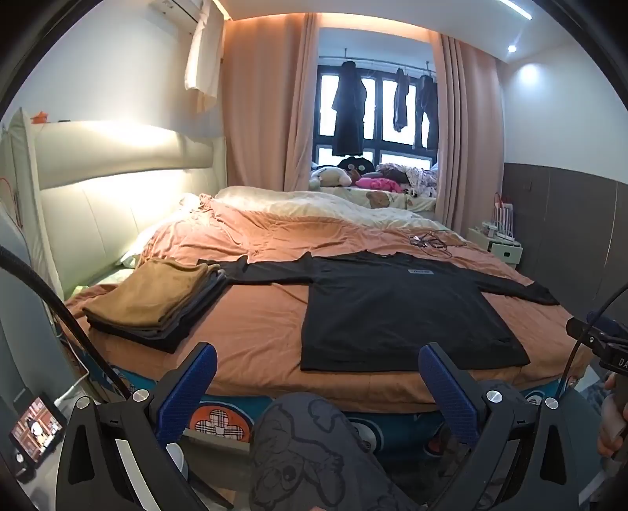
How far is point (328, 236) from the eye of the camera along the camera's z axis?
120.2 cm

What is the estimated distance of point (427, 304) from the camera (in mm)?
532

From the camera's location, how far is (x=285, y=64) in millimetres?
1280

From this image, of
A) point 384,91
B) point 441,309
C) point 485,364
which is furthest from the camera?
point 384,91

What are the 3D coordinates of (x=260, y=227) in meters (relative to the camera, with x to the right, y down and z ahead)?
(-0.284, -0.230, 1.232)

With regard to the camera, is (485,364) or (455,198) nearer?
(485,364)

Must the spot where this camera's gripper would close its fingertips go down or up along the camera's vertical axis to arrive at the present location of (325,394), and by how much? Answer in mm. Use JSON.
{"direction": "down", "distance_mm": 154}

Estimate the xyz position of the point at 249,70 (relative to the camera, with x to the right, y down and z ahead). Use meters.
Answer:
(-0.508, -1.554, 1.336)

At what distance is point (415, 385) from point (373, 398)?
69 mm

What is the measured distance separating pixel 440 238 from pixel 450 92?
1311 mm

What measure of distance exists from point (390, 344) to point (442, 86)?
206.8 centimetres

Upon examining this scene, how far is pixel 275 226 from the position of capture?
4.119 feet

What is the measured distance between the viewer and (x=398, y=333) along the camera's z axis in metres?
0.428

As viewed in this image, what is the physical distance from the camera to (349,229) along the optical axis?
4.143 ft

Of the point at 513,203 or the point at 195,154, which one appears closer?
the point at 195,154

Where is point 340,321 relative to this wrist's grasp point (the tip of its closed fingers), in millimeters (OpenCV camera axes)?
(50, 63, 334)

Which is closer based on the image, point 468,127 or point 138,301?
point 138,301

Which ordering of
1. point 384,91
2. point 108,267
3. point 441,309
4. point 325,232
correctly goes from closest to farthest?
point 441,309, point 108,267, point 325,232, point 384,91

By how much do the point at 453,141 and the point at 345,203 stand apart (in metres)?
1.078

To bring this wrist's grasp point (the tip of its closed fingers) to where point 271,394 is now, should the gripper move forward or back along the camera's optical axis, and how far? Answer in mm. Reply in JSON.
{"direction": "forward", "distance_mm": 228}

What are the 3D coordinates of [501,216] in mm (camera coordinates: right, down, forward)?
(1601, -473, 1591)

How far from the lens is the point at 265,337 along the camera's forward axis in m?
0.428

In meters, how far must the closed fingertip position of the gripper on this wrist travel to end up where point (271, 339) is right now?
0.320

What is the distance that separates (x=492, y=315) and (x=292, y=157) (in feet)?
5.307

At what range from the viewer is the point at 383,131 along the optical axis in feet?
7.441

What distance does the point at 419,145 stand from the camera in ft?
7.103

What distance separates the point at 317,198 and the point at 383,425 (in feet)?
4.412
